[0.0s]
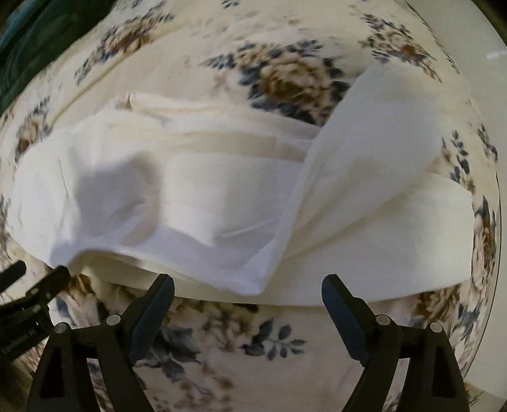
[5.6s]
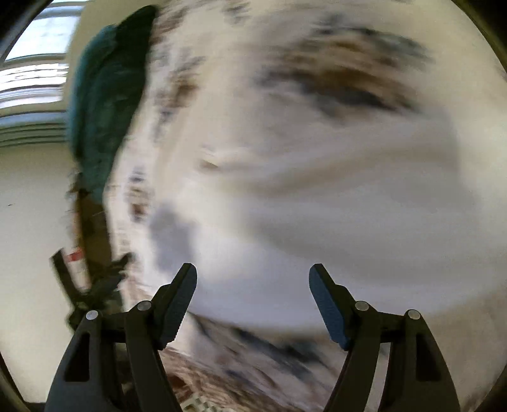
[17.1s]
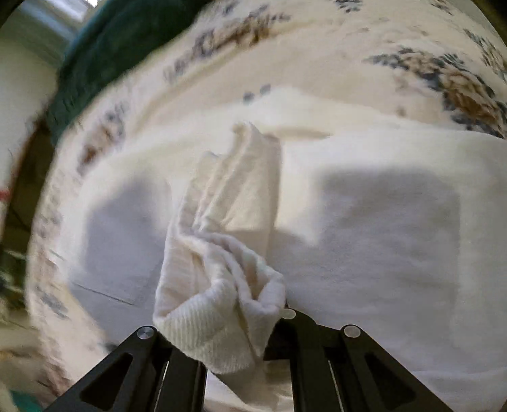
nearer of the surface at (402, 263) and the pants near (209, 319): the pants near (209, 319)
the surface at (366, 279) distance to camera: 0.105 metres
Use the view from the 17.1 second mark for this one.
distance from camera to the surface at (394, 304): 0.094 metres
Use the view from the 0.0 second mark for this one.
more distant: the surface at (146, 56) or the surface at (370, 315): the surface at (146, 56)
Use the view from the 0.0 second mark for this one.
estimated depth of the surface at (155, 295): 0.081 metres
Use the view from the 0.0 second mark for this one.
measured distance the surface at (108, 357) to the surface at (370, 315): 0.101 metres
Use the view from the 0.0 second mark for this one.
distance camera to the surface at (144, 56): 0.279 metres
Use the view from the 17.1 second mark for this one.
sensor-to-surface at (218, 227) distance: 0.118 metres
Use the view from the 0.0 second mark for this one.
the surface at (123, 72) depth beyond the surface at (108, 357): 0.232 metres
